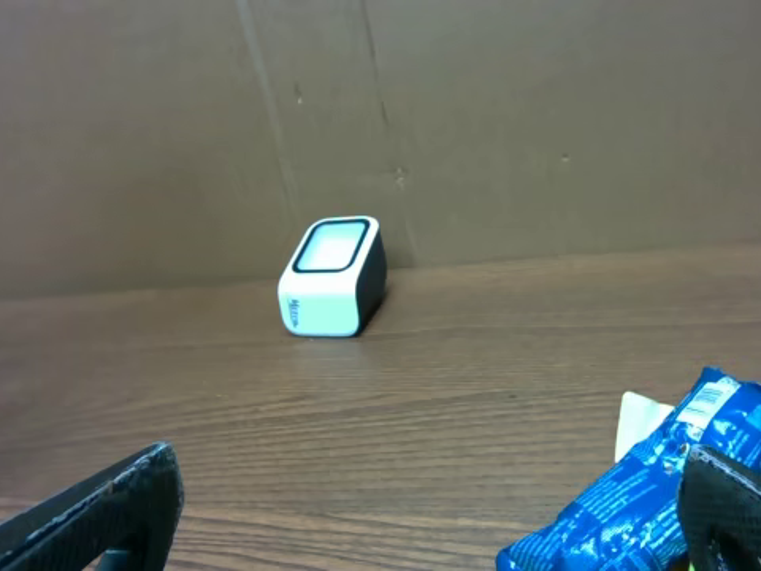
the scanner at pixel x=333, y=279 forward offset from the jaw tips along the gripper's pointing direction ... 39.7 centimeters
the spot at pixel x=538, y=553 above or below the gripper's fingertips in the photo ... below
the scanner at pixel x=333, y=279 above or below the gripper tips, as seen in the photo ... above
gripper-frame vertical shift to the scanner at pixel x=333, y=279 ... down: 13.9 centimeters
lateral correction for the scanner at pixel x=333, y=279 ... left
